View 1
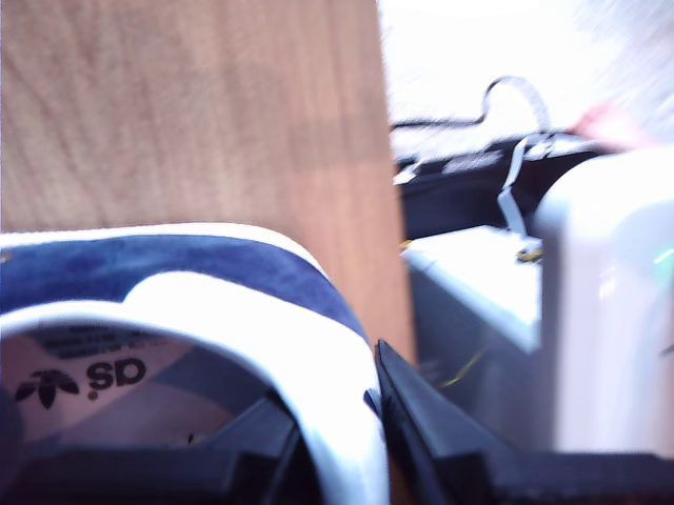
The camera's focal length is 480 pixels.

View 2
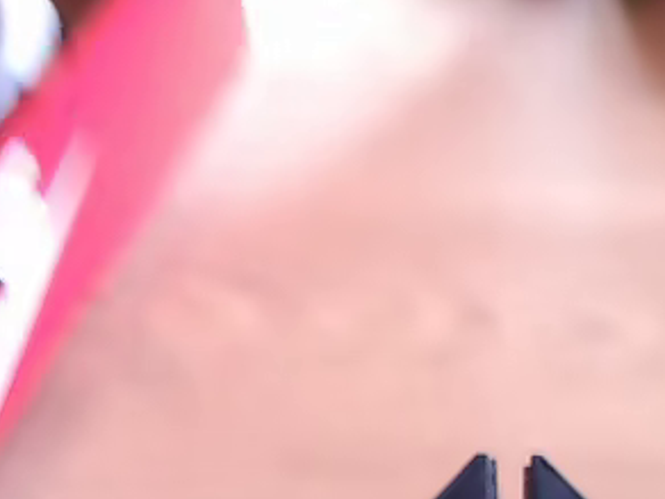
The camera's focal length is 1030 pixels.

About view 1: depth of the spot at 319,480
~88 mm

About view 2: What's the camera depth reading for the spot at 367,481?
~302 mm

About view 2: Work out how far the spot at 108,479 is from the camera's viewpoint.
~319 mm

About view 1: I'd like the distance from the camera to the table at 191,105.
~155 mm

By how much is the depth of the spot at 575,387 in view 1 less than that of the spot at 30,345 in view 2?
106 mm

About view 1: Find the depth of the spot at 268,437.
~82 mm

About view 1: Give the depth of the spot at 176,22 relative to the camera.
~149 mm

